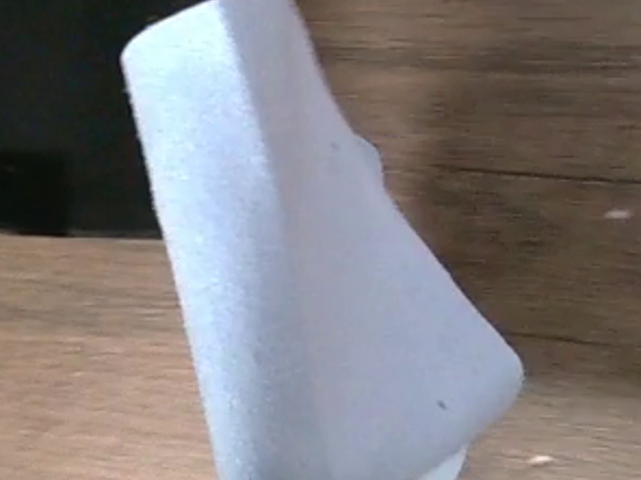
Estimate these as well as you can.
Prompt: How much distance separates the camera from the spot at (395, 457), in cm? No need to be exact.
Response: Around 10 cm.

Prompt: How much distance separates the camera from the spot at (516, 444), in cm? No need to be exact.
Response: Around 17 cm.

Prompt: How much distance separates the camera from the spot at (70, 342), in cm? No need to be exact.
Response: Around 19 cm.

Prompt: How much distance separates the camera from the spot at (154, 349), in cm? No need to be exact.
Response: Around 19 cm.

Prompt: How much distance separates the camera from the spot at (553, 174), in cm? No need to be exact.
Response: Around 17 cm.

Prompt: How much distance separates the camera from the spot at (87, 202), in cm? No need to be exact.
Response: Around 19 cm.

